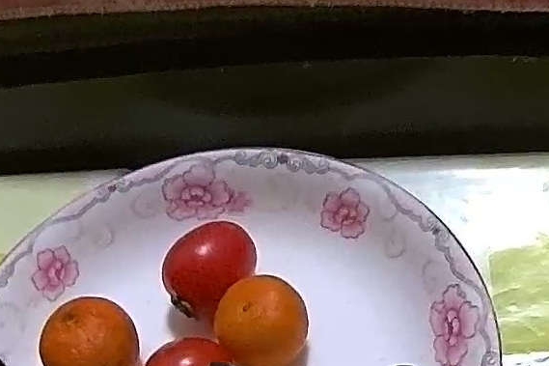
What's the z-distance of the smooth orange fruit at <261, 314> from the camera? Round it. 22 centimeters
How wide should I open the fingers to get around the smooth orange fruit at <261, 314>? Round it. 3 centimeters
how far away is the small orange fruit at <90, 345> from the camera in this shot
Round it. 22 centimeters
